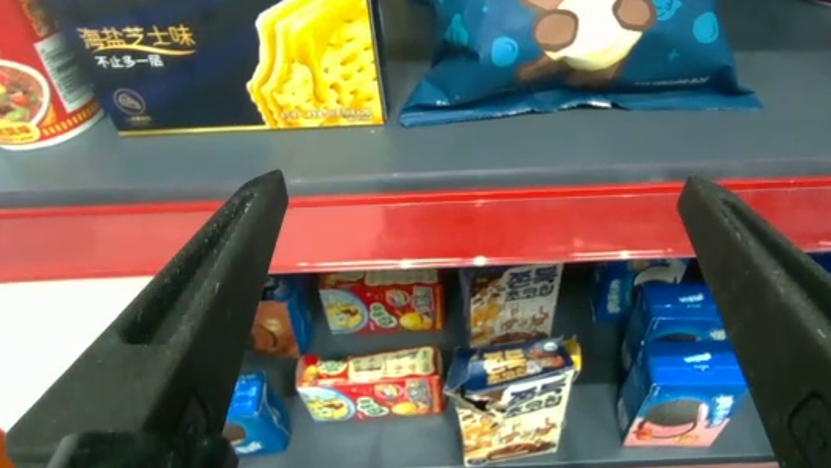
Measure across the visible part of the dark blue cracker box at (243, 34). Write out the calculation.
Physical span ≈ 16.4 cm
Edge pixels: (63, 34), (378, 34)
Apparent span = 378 - 63 = 315 px
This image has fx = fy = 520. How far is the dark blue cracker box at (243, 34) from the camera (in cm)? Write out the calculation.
Depth = focal length × physical span / apparent span = 520 × 16.4 / 315 = 27.1 cm
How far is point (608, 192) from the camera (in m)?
0.262
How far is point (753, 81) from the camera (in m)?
0.329
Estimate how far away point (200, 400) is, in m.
0.081
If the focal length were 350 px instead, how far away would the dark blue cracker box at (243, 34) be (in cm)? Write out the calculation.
Depth = focal length × physical span / apparent span = 350 × 16.4 / 315 = 18.2 cm
